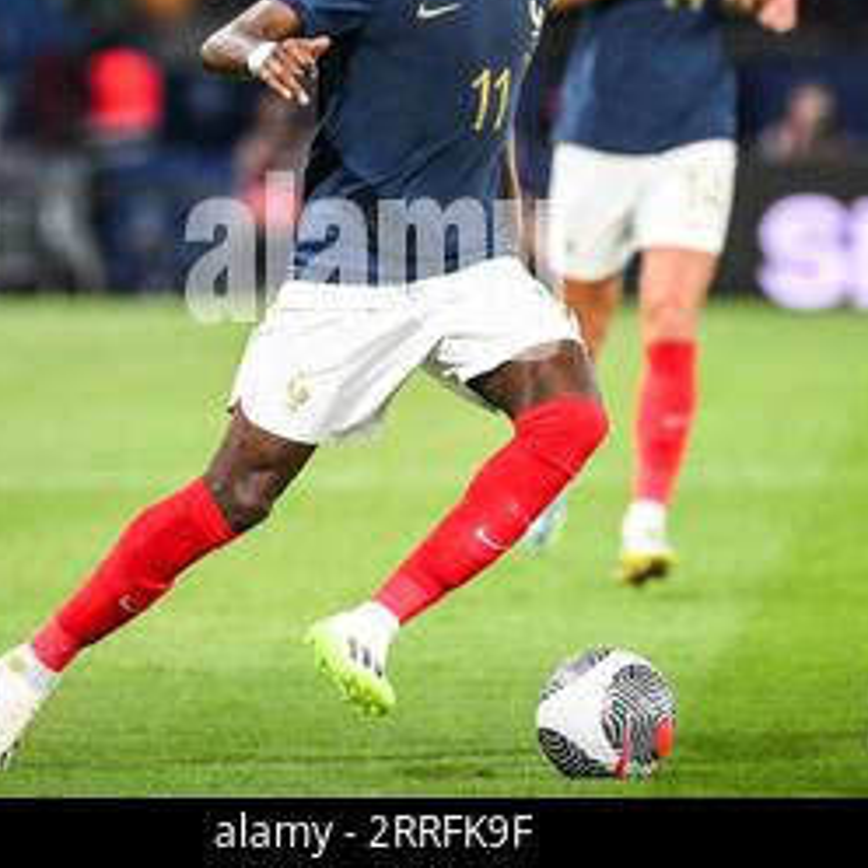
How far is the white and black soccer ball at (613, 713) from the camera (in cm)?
1514.1
